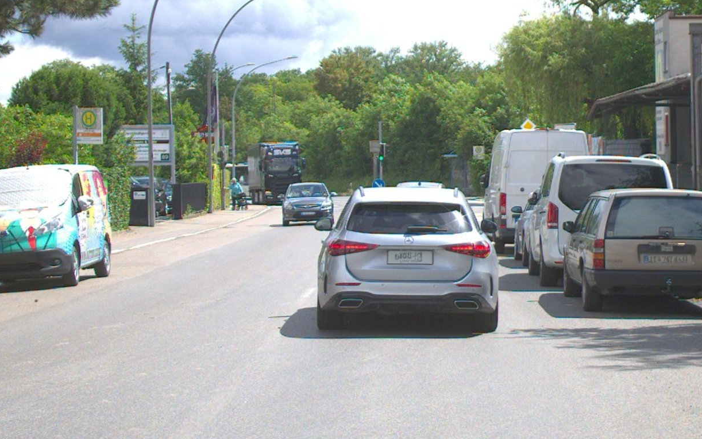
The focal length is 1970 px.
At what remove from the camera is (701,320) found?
21505 millimetres

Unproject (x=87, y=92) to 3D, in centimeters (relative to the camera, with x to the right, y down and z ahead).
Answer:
(-740, -353, 5557)

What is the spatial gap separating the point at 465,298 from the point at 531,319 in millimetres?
3291

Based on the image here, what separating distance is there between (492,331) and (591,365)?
287 cm

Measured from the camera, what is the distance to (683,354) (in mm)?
17542

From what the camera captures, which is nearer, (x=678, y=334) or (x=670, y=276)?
(x=678, y=334)

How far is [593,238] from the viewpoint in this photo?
78.8 feet

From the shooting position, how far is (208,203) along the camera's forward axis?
78.3m

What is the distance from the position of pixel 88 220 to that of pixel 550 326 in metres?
10.7

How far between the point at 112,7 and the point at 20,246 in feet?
12.3

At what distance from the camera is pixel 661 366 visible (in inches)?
641

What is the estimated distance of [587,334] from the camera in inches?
774

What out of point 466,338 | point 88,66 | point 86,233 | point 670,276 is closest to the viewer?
point 466,338

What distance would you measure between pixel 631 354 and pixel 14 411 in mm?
6416

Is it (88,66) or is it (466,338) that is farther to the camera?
(88,66)

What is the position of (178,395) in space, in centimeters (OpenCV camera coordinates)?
(-122, 124, 1406)

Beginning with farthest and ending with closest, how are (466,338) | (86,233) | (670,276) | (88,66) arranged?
(88,66) → (86,233) → (670,276) → (466,338)

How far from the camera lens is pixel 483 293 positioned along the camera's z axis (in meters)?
18.4

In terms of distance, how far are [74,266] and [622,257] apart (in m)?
10.0

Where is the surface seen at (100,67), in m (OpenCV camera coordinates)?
(-7.14, -4.32, 56.49)

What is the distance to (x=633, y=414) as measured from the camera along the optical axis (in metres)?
13.0

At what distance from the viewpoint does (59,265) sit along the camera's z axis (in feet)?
95.0
